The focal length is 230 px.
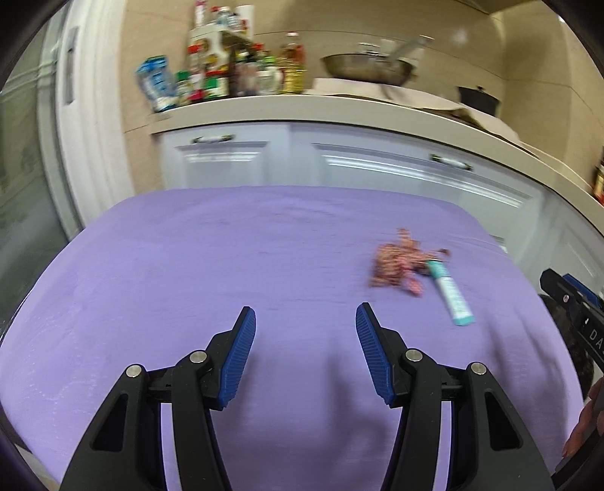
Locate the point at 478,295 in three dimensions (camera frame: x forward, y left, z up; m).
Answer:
(0.210, -0.201, -0.048)

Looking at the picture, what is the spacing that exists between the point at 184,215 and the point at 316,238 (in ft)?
0.71

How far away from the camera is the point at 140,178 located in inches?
20.22

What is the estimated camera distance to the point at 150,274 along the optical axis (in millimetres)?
225

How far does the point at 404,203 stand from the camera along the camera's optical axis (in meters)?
0.39

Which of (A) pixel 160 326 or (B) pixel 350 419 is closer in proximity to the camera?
(B) pixel 350 419

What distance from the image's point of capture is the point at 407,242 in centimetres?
24.1

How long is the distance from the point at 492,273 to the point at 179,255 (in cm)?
41.1

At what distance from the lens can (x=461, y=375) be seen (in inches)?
2.52

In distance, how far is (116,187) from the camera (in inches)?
16.93

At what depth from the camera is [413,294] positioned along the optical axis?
21.6 centimetres

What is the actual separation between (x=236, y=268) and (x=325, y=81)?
61.8 centimetres

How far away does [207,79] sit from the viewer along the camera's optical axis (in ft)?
1.50

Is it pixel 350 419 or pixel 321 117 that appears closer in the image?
pixel 350 419

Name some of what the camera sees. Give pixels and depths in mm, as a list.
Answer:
- red checked ribbon [396,259]: 217 mm
- teal tube [451,293]: 206 mm
- purple tablecloth [227,264]: 244 mm
- beige counter [340,110]: 427 mm

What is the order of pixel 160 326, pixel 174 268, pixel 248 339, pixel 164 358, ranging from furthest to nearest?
pixel 174 268, pixel 160 326, pixel 164 358, pixel 248 339

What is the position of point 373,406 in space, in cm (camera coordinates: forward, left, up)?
(13.1, -4.7, -10.6)

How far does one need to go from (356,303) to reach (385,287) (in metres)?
0.04
